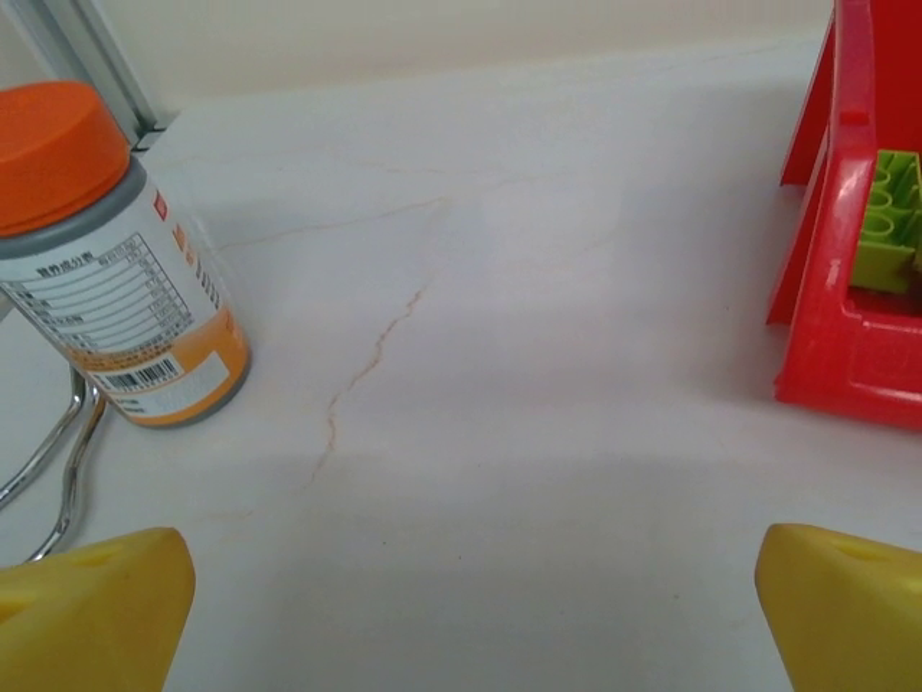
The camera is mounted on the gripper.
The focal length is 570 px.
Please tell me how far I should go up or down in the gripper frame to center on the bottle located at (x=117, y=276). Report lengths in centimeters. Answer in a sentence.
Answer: Seen from the wrist camera, the bottle located at (x=117, y=276) sits off the gripper axis vertically, at 1.8 cm up.
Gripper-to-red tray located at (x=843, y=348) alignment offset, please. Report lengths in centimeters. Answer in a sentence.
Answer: Aiming the tool tip at the red tray located at (x=843, y=348) without moving forward requires 9.9 cm to the right and 0.7 cm up.
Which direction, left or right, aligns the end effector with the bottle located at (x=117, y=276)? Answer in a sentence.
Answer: For alignment with the bottle located at (x=117, y=276), the direction of travel is left.
